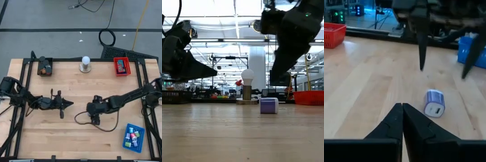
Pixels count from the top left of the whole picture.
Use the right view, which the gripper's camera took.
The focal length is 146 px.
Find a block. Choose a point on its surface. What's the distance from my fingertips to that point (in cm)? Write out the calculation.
Where the fingertips would meet: at (400, 108), depth ≈ 11.0 cm
Block: at (434, 103), depth ≈ 21.9 cm
Forward = object depth − fingertip depth = 21.9 − 11.0 = 10.9 cm
Right of the fingertips ≈ 6.2 cm
Down from the fingertips ≈ 1.2 cm
Distance = √(forward² + right² + down²) = √(10.9² + 6.2² + 1.2²) = 12.6 cm
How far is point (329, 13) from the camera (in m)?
3.857
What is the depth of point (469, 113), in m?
0.243
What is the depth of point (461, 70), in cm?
39.2
